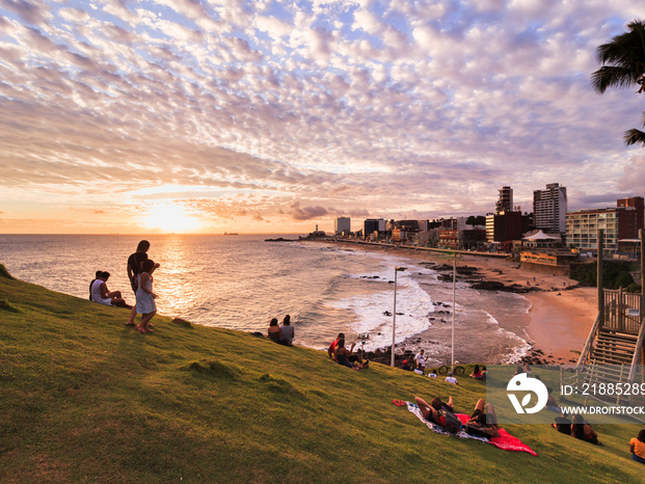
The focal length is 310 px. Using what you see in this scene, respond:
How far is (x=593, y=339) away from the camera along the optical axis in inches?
610

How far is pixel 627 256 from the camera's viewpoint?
3002 inches

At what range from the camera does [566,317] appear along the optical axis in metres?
35.5

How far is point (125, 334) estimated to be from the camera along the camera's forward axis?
789 cm

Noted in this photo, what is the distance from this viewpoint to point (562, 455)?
24.7 ft

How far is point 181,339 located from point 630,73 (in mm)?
19536

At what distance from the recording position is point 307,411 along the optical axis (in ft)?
20.8

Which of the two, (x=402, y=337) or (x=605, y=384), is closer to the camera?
(x=605, y=384)

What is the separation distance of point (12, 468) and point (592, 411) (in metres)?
17.3

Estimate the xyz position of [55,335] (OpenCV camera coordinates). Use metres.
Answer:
(-5.67, 2.01, 6.50)

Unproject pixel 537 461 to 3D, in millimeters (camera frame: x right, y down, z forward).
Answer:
(4879, 4999, 6954)

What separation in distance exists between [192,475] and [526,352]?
27837 mm

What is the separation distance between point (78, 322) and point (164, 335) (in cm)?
206

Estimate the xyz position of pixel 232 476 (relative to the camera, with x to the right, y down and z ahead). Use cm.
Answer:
(-126, 327, 426)

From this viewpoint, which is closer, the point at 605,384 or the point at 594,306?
the point at 605,384

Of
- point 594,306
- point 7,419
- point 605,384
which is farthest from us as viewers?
point 594,306

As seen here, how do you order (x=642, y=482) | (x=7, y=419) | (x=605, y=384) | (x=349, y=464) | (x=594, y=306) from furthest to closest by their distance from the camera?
(x=594, y=306) > (x=605, y=384) > (x=642, y=482) > (x=349, y=464) > (x=7, y=419)

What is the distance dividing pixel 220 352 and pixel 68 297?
5.83 meters

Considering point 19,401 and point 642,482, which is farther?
point 642,482

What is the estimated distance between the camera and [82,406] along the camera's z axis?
4727 mm

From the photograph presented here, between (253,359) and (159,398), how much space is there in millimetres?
3774

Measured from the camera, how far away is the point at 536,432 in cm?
893

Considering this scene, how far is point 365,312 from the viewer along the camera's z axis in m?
38.4
